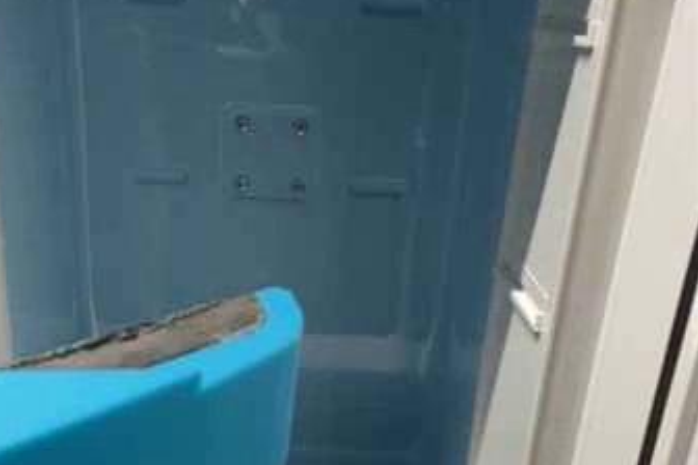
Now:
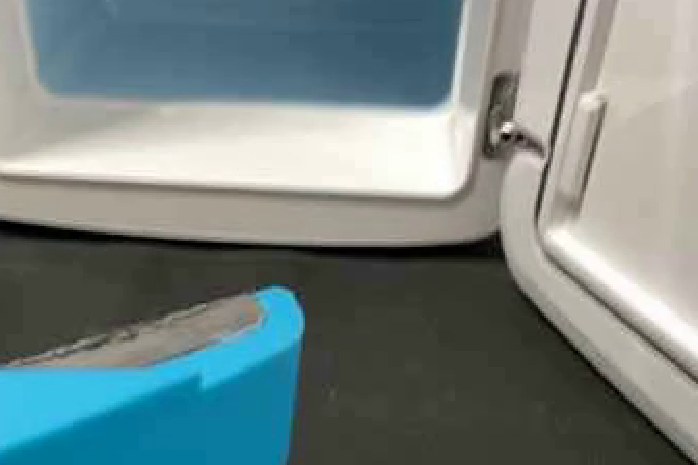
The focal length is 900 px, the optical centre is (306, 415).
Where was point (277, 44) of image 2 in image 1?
out of view
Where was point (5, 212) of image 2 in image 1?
out of view
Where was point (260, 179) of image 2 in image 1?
out of view
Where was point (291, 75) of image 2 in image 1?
out of view
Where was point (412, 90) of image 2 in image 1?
out of view
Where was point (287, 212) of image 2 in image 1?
out of view
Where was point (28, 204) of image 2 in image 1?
out of view
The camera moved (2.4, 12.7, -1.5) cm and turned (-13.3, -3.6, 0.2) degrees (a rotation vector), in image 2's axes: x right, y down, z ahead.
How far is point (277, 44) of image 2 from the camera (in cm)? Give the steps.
Same point in image 1: out of view, so can't triangulate
Depth ~ 51.1 cm
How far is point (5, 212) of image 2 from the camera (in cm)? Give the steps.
Same point in image 1: out of view, so can't triangulate
Depth ~ 41.3 cm
